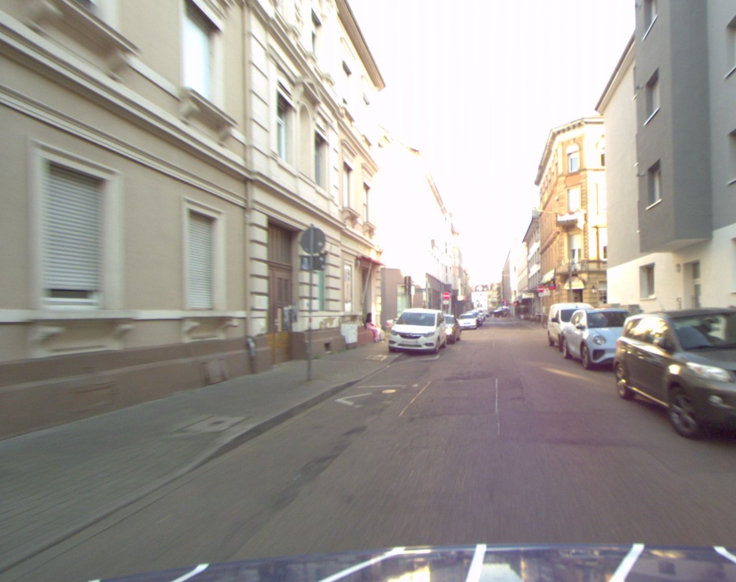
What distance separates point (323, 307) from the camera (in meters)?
17.0

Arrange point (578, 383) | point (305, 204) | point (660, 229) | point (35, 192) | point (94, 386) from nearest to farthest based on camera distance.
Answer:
point (35, 192)
point (94, 386)
point (578, 383)
point (660, 229)
point (305, 204)

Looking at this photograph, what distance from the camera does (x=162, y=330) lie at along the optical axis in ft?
30.6

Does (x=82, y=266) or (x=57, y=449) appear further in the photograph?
(x=82, y=266)

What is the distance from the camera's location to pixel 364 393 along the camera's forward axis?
10.2 m

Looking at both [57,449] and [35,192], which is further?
[35,192]

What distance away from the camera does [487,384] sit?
10.0 metres

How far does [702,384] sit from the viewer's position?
4399 millimetres

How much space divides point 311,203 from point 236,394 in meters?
7.40

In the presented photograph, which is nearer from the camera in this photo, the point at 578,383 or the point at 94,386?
the point at 94,386

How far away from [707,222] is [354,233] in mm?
13499

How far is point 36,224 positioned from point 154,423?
3004mm

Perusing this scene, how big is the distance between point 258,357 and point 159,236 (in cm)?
374

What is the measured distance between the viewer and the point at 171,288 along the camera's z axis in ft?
31.4

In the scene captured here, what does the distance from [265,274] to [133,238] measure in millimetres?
4097

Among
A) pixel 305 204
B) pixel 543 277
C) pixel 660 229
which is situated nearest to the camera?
pixel 660 229

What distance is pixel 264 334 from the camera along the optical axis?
1326cm

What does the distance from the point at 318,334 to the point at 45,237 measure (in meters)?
9.03

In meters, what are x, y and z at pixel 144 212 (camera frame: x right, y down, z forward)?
(-3.53, -1.29, 9.05)

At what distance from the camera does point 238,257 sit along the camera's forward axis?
11.8m

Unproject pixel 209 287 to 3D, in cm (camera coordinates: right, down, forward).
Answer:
(-310, -5, 1094)

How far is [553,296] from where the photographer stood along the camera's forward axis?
43.0 meters

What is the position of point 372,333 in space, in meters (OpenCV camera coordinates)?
(0.48, 2.02, 22.57)
